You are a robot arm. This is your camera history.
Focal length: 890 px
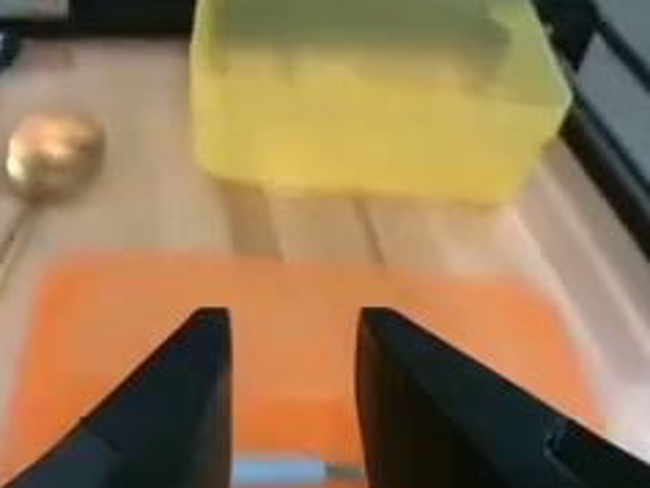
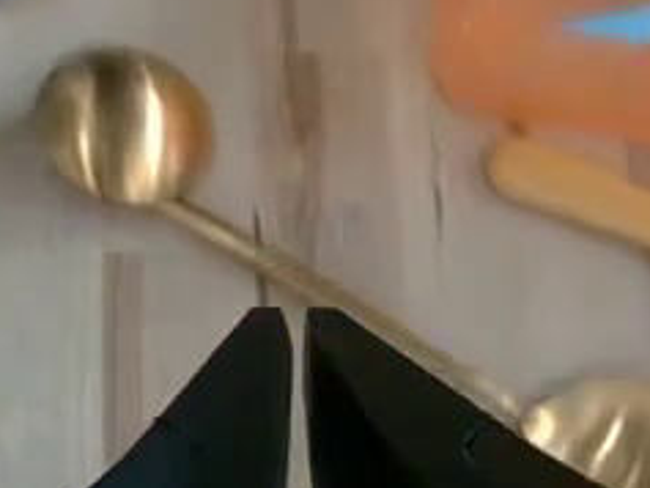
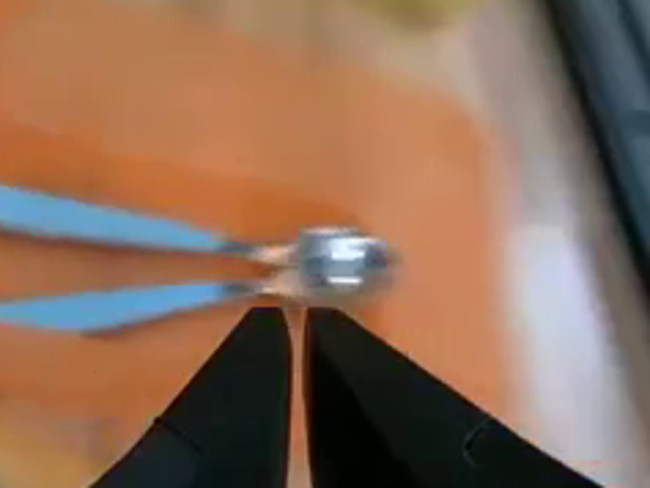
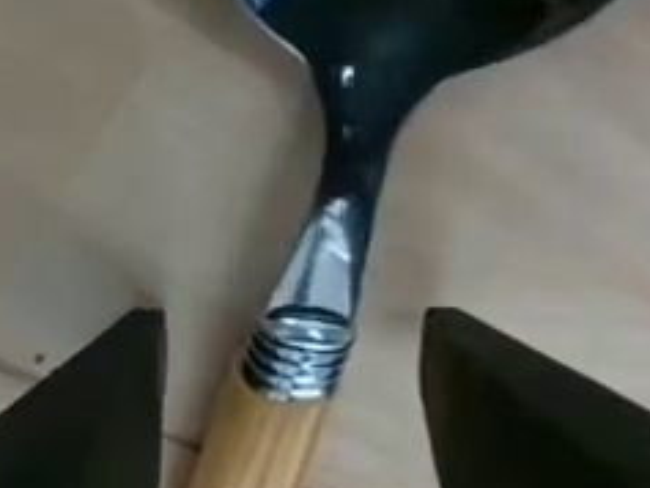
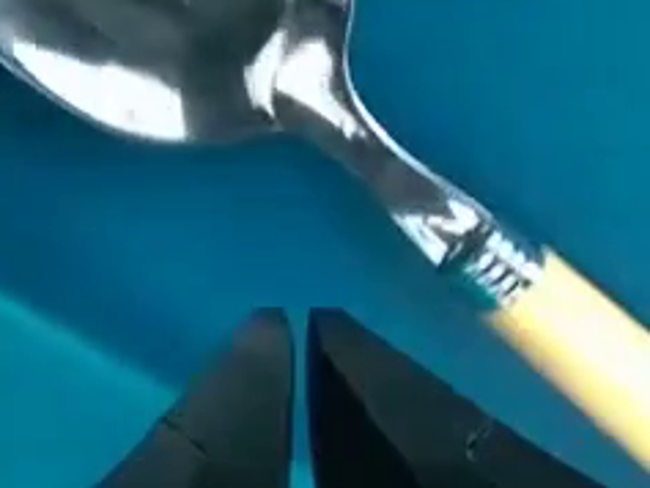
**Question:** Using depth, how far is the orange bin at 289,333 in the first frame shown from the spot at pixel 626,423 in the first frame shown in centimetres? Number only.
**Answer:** 14.6

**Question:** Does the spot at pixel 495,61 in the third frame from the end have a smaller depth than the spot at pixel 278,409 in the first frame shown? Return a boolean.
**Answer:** False

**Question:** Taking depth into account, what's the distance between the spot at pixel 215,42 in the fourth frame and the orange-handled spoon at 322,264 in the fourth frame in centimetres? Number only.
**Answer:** 2.6

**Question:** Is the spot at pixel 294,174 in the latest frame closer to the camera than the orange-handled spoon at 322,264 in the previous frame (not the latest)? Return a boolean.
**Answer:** False

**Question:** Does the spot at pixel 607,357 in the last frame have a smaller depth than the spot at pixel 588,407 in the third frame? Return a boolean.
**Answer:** True

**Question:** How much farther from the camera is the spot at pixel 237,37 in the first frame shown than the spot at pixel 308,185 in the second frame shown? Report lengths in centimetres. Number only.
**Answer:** 26.5

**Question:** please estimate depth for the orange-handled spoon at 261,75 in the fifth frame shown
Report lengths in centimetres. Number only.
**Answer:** 11.0

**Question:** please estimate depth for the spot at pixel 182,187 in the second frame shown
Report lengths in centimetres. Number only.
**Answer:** 25.6

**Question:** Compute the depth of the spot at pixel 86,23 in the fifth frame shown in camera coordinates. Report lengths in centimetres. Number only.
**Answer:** 10.4

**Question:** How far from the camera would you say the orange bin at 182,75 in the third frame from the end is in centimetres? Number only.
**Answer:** 33.9

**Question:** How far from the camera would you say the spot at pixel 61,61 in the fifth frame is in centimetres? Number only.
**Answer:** 10.6

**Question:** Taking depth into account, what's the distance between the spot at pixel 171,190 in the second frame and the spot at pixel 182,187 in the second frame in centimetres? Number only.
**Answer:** 0.4

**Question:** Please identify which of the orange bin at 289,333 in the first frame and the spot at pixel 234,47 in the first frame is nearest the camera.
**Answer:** orange bin at 289,333 in the first frame

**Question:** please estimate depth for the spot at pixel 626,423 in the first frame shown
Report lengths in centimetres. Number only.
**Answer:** 38.7

